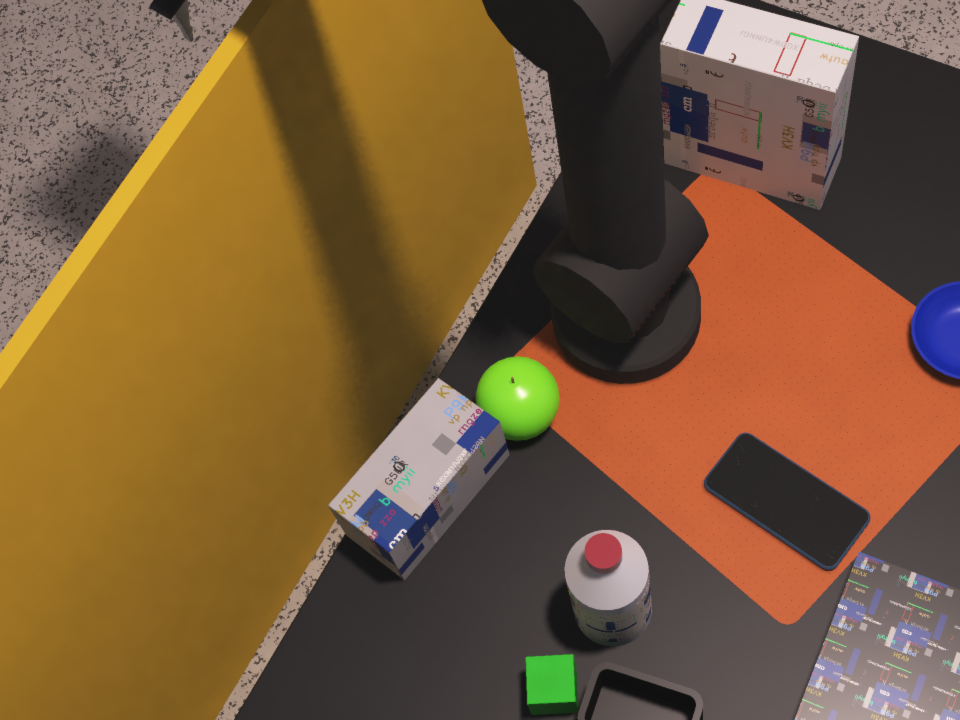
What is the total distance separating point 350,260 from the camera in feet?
6.029

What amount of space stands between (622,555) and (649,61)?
400mm

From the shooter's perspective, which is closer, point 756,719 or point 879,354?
point 756,719

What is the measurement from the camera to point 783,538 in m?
1.399

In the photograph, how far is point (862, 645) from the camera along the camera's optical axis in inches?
52.40

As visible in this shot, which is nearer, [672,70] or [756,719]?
[756,719]

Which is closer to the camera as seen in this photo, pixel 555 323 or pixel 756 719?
pixel 756 719

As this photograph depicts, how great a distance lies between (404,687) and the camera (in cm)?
139.2

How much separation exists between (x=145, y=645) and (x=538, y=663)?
59.7cm

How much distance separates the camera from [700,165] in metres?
1.566

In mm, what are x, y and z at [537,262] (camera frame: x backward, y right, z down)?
(-1383, 51, -86)

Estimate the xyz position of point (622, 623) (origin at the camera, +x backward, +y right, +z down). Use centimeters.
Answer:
(-132.5, 12.0, 22.3)

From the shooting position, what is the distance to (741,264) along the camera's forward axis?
5.023 ft

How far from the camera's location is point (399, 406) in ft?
7.149

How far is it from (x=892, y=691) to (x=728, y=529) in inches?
7.98

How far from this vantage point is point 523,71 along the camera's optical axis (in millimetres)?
2415

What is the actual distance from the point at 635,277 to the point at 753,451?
21.2 centimetres
